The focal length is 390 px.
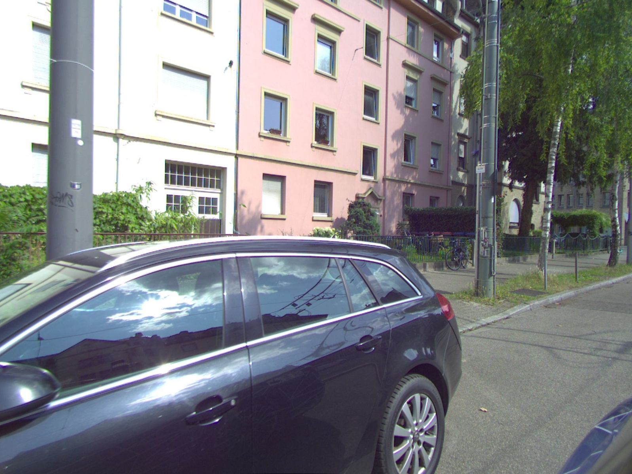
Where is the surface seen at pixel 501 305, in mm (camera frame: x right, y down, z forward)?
(3824, 1353, 8370)

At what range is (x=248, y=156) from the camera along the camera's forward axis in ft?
50.1

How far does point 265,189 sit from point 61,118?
43.3ft

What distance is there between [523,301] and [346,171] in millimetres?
11634

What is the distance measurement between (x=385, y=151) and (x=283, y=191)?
24.2ft

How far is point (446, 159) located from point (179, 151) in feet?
59.2

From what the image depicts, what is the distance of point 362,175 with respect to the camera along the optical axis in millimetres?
20132

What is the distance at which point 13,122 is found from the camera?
10.1m

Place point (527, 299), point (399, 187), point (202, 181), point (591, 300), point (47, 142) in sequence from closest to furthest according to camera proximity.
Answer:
point (527, 299)
point (591, 300)
point (47, 142)
point (202, 181)
point (399, 187)

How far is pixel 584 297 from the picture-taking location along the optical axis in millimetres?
10318

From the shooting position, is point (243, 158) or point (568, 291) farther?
point (243, 158)

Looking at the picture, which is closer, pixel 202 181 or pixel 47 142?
pixel 47 142

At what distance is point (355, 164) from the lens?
771 inches

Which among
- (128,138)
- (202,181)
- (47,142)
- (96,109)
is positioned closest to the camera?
(96,109)

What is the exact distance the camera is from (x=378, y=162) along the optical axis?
68.9ft

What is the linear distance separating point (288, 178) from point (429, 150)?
11266 mm

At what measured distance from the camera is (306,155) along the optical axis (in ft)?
57.0

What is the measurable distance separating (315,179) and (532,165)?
1306 centimetres

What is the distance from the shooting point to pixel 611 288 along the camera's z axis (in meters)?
11.9

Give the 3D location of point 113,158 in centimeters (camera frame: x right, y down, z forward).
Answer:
(-632, -237, 1188)

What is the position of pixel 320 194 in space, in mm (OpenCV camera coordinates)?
(216, -1993, 18923)

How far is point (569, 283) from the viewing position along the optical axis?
37.6ft

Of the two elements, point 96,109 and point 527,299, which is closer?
point 96,109
